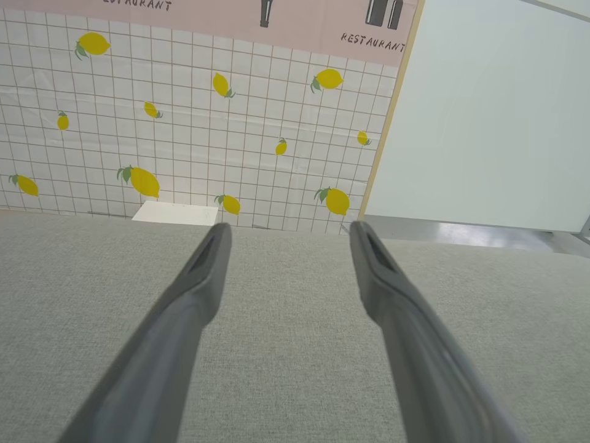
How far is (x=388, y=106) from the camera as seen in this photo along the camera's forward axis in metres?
0.842

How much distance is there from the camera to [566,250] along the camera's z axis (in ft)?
4.521

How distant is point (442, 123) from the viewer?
1.049m

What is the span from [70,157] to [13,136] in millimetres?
149

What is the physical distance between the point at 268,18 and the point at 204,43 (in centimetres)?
16.5

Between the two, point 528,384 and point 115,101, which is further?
point 115,101

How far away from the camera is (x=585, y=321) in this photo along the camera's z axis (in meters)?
0.361

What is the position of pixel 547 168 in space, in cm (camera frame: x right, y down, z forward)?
(99.6, -21.1, 120.4)

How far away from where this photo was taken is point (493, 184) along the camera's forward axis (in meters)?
1.208

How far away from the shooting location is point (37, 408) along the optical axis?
177 mm

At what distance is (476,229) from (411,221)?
12.44 inches

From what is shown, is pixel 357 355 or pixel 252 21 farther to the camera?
pixel 252 21

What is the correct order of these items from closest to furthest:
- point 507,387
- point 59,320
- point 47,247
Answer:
point 59,320 < point 507,387 < point 47,247

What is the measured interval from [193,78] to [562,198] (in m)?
1.521

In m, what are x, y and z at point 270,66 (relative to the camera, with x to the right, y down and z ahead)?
(-0.063, -0.398, 0.747)

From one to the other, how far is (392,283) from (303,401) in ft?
0.574

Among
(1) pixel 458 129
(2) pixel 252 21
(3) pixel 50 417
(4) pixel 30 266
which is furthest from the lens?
(1) pixel 458 129

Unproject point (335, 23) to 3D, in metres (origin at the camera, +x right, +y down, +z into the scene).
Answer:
(0.100, -0.490, 0.720)

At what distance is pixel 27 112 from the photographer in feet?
2.333

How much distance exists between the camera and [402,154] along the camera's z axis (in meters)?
1.086

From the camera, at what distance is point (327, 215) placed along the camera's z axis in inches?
38.87

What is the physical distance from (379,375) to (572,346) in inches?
9.05

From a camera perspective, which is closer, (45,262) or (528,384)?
(528,384)
